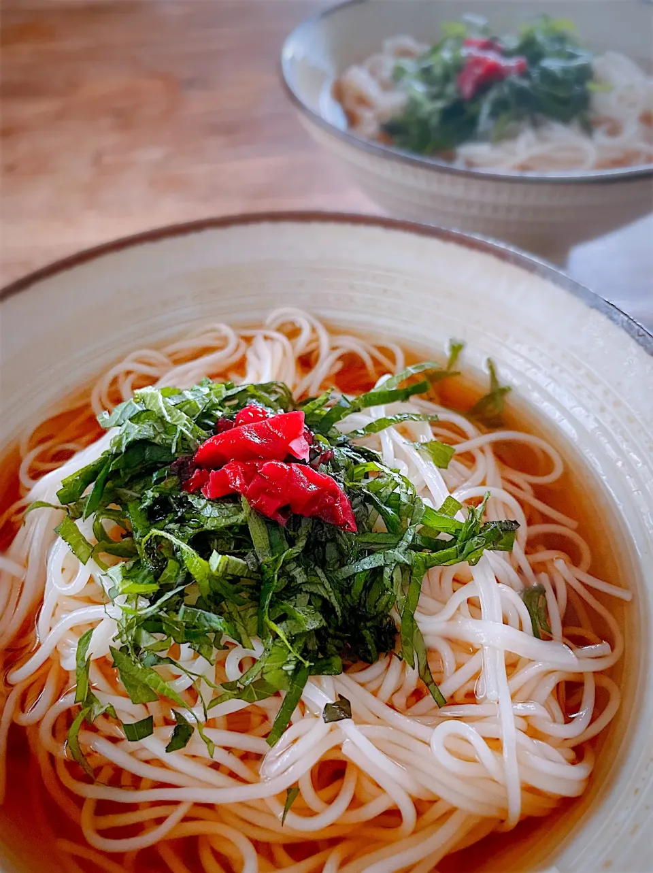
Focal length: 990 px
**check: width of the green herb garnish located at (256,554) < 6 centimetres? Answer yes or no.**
No

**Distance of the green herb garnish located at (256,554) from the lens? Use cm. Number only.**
20.1

